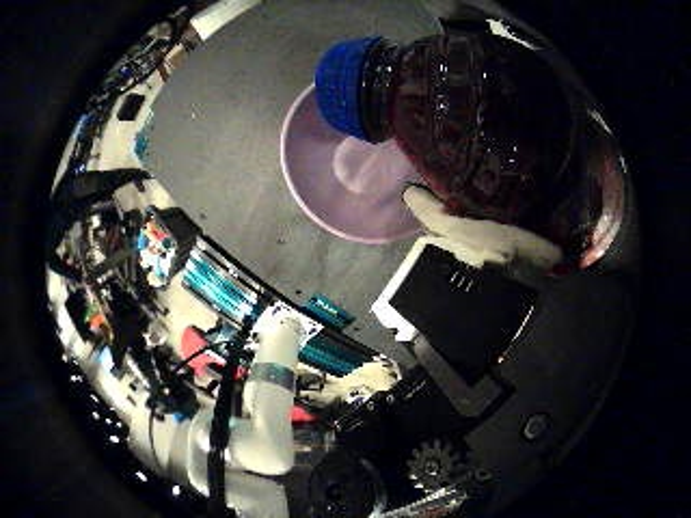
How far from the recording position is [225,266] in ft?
1.109

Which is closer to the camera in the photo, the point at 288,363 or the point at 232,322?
the point at 288,363

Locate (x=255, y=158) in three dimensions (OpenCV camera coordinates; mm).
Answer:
(-126, -134, 194)

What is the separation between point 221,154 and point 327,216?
204 mm

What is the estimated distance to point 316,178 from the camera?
165 mm

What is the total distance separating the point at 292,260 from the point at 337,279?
0.076 metres

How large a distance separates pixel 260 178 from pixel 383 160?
169 mm

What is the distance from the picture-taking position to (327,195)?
0.173m

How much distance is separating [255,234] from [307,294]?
0.127m

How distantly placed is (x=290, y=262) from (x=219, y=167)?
185 millimetres

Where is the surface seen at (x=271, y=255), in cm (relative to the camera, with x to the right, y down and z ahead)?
(-11.5, 0.2, 24.2)

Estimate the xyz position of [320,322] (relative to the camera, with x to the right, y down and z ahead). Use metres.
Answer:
(-0.067, 0.177, 0.414)

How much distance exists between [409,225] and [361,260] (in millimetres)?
108

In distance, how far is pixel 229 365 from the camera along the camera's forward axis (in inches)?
10.00

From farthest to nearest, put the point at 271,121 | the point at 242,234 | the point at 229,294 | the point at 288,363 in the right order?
the point at 229,294 > the point at 288,363 > the point at 242,234 > the point at 271,121

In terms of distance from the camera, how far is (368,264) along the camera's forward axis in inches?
10.08

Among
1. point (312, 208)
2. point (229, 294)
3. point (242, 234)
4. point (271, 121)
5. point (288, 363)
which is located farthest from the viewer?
point (229, 294)

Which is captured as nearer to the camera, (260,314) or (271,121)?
(271,121)

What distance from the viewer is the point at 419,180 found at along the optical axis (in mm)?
196

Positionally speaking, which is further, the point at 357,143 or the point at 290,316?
the point at 290,316

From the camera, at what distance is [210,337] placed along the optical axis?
51.7 cm

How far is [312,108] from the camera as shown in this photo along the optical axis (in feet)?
0.415

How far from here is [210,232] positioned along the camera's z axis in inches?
8.83
